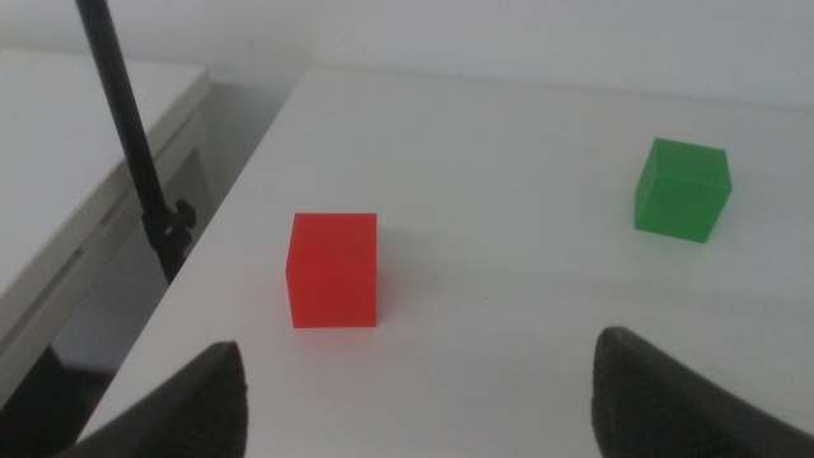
Question: Quick check: the red cube located at (333, 270) wider than 0.02 m? Return a boolean.
Answer: true

Question: From the image, estimate how long the red cube located at (333, 270) really is.
Answer: approx. 0.070 m

Question: Need to know the nearer one: the red cube located at (333, 270) or the green cube located at (683, 188).
Answer: the red cube

